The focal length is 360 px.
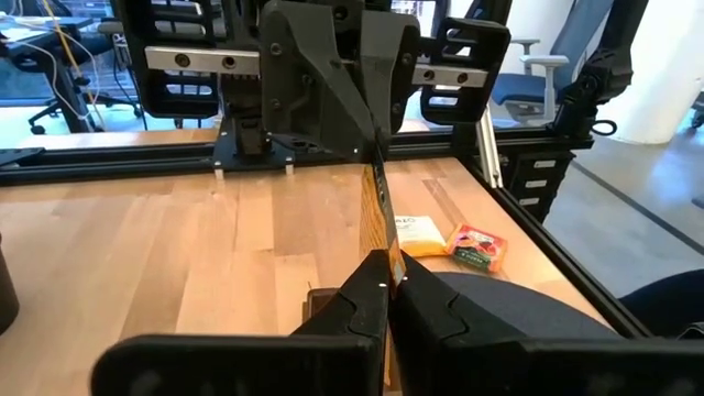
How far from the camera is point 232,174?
1.823 feet

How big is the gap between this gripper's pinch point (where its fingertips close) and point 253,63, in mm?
117

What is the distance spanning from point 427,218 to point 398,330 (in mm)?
407

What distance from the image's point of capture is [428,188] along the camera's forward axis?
549mm

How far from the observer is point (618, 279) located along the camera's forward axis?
1.398 m

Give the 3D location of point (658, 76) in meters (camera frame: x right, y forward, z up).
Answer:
(1.931, 2.248, 0.796)

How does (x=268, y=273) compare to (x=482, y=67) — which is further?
(x=268, y=273)

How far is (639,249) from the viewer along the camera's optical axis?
1.561 metres

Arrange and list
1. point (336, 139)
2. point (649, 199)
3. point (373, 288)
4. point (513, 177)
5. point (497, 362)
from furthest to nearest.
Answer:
point (649, 199) → point (513, 177) → point (336, 139) → point (373, 288) → point (497, 362)

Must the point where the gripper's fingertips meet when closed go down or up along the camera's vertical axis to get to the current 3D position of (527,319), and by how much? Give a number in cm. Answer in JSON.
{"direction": "down", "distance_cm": 9.9}

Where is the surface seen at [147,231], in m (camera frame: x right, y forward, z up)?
(-0.257, 0.438, -0.037)

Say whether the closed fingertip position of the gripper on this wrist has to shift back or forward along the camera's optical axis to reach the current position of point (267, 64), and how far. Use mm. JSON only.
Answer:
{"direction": "forward", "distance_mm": 46}

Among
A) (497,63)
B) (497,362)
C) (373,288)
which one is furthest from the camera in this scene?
(497,63)

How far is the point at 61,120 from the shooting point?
240.2 cm

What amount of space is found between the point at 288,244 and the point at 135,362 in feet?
1.324

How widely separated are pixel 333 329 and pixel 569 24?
9.191 feet

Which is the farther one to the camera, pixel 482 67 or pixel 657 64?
pixel 657 64

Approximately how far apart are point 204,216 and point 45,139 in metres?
0.372

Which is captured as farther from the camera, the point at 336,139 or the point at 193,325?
the point at 193,325

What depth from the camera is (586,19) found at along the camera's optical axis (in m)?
2.086

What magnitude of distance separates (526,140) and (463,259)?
1.189 feet

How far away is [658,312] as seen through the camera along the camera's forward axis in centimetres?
67.2

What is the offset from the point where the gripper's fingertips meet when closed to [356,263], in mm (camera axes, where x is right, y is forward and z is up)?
(-8, 302, -52)

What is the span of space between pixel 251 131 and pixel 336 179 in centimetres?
14.7

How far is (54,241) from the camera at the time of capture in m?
0.416

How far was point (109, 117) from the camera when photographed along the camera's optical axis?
2.261m

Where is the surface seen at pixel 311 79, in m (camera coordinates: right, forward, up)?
(-0.019, 0.156, 0.053)
